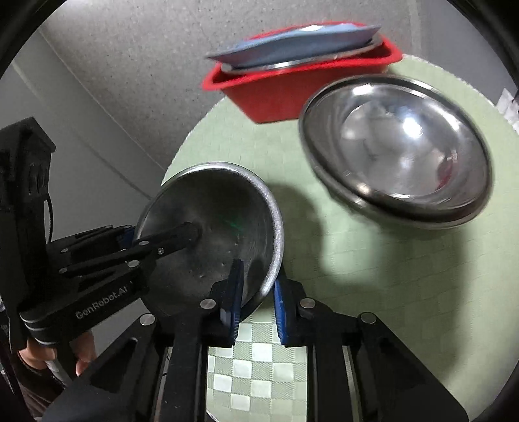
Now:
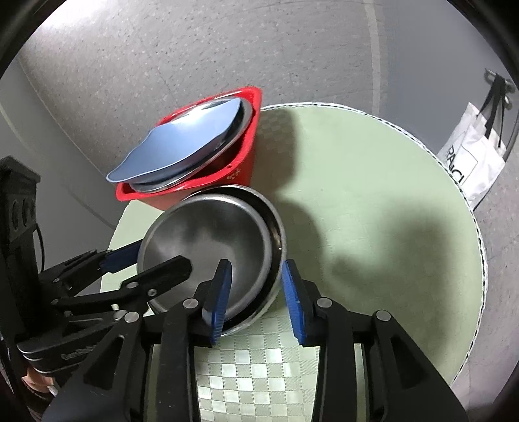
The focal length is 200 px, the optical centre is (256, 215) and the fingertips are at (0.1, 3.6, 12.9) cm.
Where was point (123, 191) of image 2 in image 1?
[212, 79]
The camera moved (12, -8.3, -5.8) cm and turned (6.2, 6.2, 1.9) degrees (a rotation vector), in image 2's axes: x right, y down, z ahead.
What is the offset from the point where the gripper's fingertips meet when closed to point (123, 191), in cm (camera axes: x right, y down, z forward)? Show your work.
Match in image 1: (212, 79)
Lens distortion: too large to triangulate
Depth by eye ≈ 24.3 cm
Right of the camera ≈ -19.5 cm
Down from the camera ≈ -3.6 cm
From the fingertips = (right, down, depth) − fingertips = (-19.5, -3.6, 24.3) − (0.1, 3.6, 12.9) = (-19.6, -7.2, 11.4) cm
Between the fingers? no
